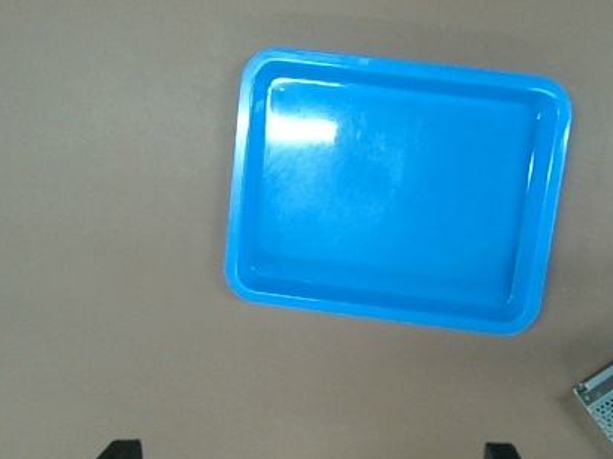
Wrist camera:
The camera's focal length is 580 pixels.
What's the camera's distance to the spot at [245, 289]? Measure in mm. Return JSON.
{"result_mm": 621}
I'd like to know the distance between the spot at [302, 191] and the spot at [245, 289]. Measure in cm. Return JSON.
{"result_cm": 12.2}
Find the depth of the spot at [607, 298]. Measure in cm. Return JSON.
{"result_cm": 59.8}
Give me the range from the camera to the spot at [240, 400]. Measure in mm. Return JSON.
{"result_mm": 662}
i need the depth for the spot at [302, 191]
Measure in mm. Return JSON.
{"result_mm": 631}
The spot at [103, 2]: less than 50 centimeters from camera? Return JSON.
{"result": false}
